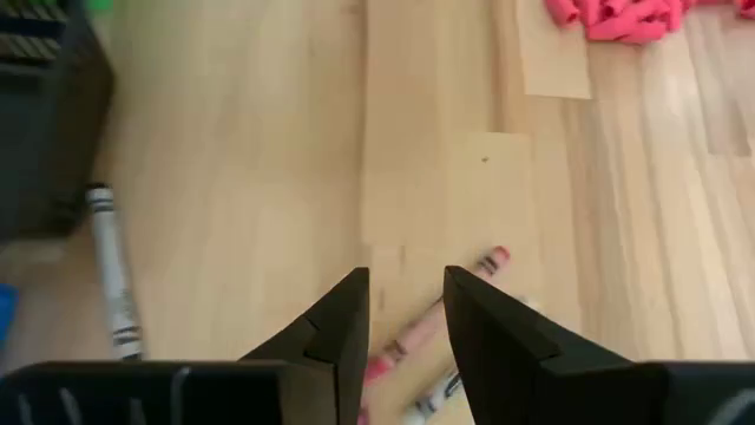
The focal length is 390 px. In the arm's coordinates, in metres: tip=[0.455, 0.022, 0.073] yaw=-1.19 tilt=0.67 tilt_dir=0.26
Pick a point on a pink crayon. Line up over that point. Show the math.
Pink crayon: at (418, 332)
Spot straight below the gripper: (382, 302)
Error right in the picture: about 0.016 m
Error up in the picture: about -0.013 m
Picture right, in the arm's axes = (cos(yaw), sin(yaw)) = (cos(-1.19), sin(-1.19)) = (0.372, -0.928)
Picture up, in the arm's axes = (-sin(yaw), cos(yaw)) = (0.928, 0.372)
Move = error right * picture right + error up * picture up = 0.016 * (0.372, -0.928) + (-0.013) * (0.928, 0.372) = (-0.006, -0.020) m
Goal = tip + move = (0.455, 0.022) + (-0.006, -0.020) = (0.449, 0.002) m
Length of the move = sqrt((-0.006)^2 + (-0.020)^2) = 0.021 m
Lined up already (within 0.02 m)? 0.021 >= 0.02, so no
